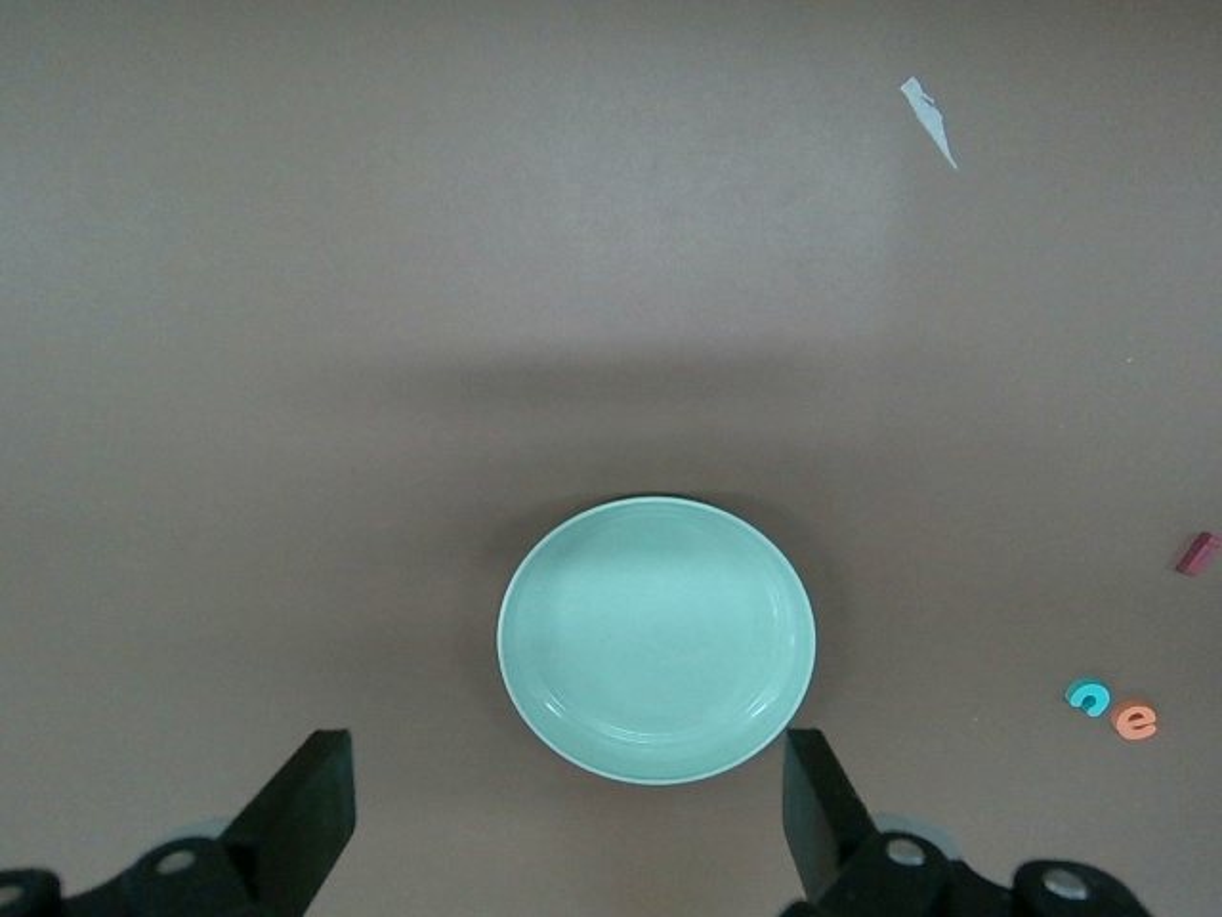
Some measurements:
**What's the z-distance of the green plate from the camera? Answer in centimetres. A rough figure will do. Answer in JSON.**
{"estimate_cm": 48}

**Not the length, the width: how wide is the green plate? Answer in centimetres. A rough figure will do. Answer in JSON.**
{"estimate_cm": 20}

